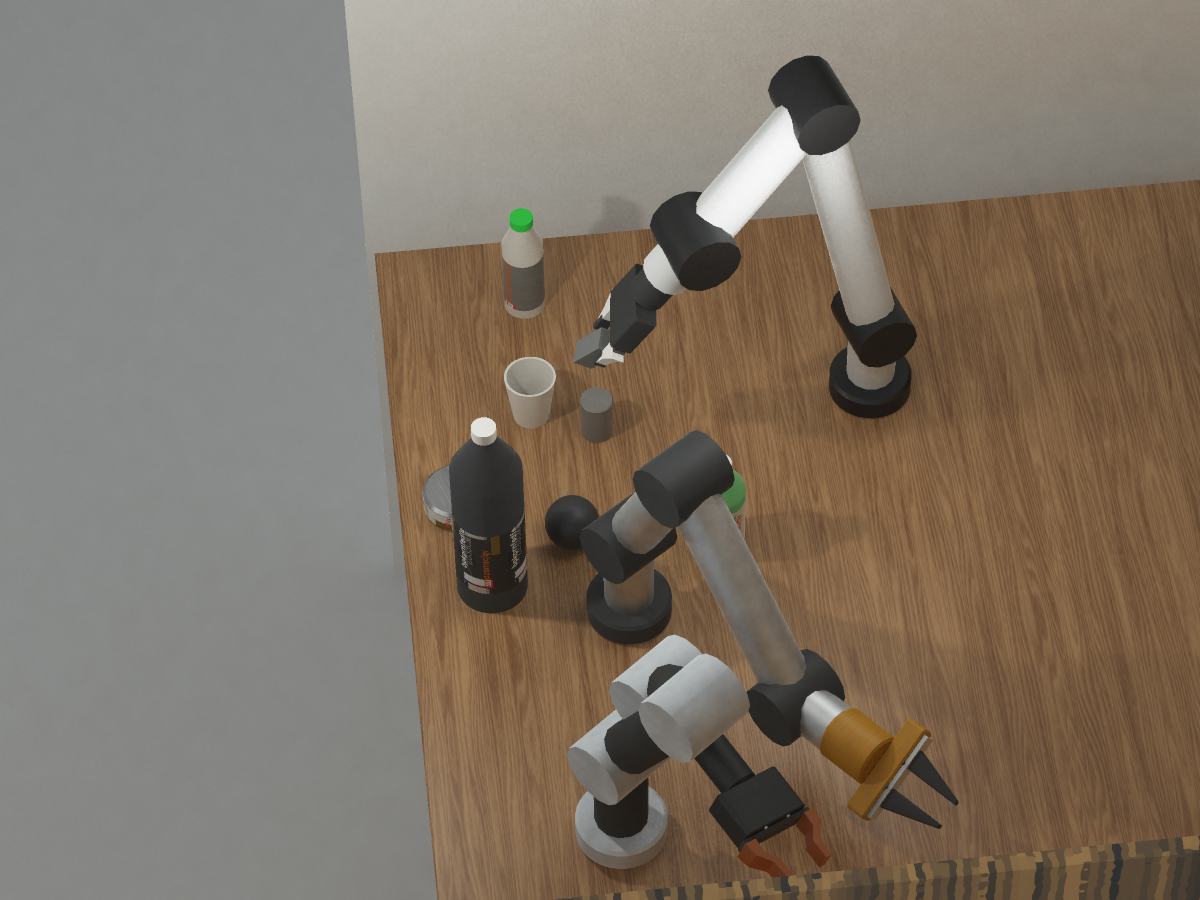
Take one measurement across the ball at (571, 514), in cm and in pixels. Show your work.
Actual span ≈ 6.6 cm
Endpoints: (556, 544), (581, 497)
Apparent span = √((581 − 556)² + (544 − 497)²) = 53 px
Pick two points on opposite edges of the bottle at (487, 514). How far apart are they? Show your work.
Actual span ≈ 8.6 cm
Endpoints: (452, 516), (524, 513)
Apparent span = √((524 − 452)² + (516 − 513)²) = 72 px
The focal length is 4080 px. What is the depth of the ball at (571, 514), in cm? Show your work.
Distance = focal length × actual span ÷ apparent span = 4080 × 6.6 ÷ 53 = 508.1 cm
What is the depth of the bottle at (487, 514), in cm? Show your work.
Distance = focal length × actual span ÷ apparent span = 4080 × 8.6 ÷ 72 = 487.3 cm
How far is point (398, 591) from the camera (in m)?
6.110
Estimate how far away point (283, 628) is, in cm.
607.1
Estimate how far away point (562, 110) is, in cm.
538.1
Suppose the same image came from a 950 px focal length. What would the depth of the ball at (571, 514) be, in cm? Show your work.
Distance = focal length × actual span ÷ apparent span = 950 × 6.6 ÷ 53 = 118.3 cm
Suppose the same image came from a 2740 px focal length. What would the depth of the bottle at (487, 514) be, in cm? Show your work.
Distance = focal length × actual span ÷ apparent span = 2740 × 8.6 ÷ 72 = 327.3 cm
